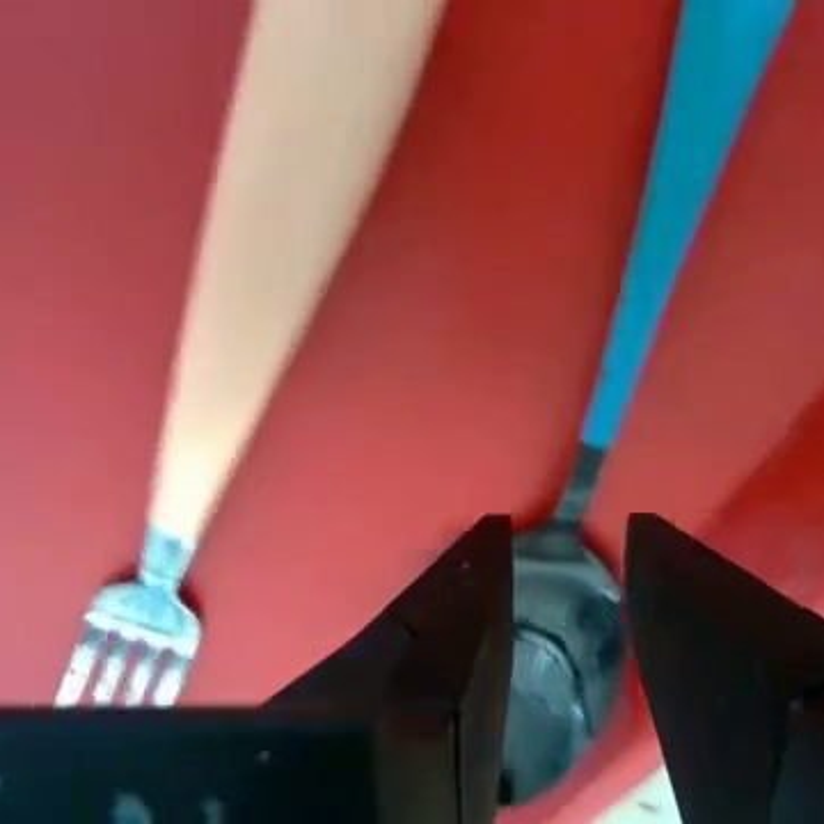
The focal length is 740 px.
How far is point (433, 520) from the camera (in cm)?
14.9
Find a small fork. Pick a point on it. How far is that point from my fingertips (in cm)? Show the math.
Where the fingertips would meet: at (585, 549), depth ≈ 11.0 cm
Small fork: at (140, 626), depth ≈ 17.6 cm
Forward = object depth - fingertip depth = 17.6 - 11.0 = 6.6 cm
Right of the fingertips ≈ -10.0 cm
Down from the fingertips ≈ 3.0 cm
Straight-line distance = sqrt(forward^2 + right^2 + down^2) = sqrt(6.6^2 + (-10.0)^2 + 3.0^2) = 12.4 cm
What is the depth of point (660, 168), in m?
0.101
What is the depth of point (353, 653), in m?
0.065
